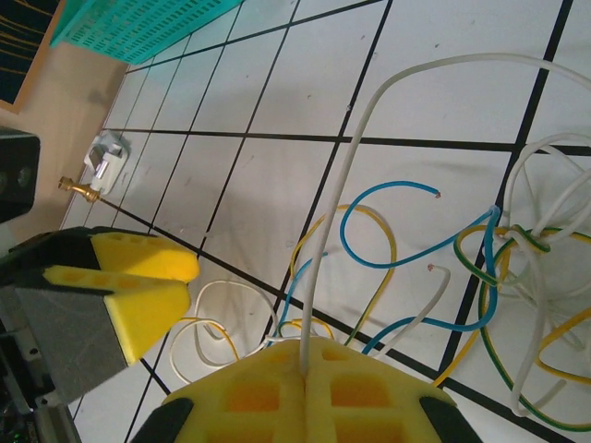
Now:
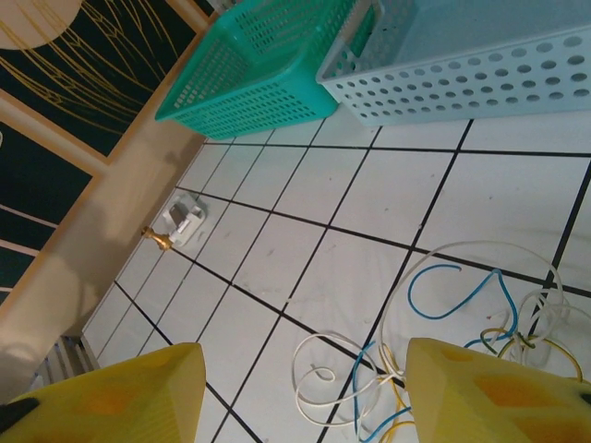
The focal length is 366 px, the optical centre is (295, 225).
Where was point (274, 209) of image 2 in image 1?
[192, 128]
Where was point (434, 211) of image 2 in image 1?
[365, 84]
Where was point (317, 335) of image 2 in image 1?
[235, 272]
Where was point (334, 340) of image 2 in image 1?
[254, 274]
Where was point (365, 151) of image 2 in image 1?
[284, 30]
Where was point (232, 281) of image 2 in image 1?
[152, 224]
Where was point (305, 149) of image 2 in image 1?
[221, 49]
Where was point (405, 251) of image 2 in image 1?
[331, 145]
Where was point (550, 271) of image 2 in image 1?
[523, 129]
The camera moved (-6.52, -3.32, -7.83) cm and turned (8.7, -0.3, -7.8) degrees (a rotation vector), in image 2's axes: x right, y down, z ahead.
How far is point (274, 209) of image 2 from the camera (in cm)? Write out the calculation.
Same point in image 1: (192, 128)
Lens distortion: small
Without the rotation = (192, 128) rotated by (-8.7, 0.3, 7.8) degrees = (207, 173)
Parallax in x = 207 - 274 = -67 px
Pixels from centre = 207 - 295 = -88 px
Depth = (focal length * move right - pixels from centre * move ahead) / parallax = (366 * (-6.52) - (-88) * (-7.83)) / (-67) = (-2386.32 - 689.04) / (-67) = -3075.36 / (-67) = 45.9 cm
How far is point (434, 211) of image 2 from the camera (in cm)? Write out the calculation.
Same point in image 1: (365, 84)
Lens distortion: small
Without the rotation = (365, 84) rotated by (-8.7, 0.3, 7.8) degrees = (378, 155)
Parallax in x = 378 - 434 = -56 px
Pixels from centre = 378 - 295 = 83 px
Depth = (focal length * move right - pixels from centre * move ahead) / parallax = (366 * (-6.52) - 83 * (-7.83)) / (-56) = (-2386.32 - (-649.89)) / (-56) = -1736.43 / (-56) = 31.0 cm
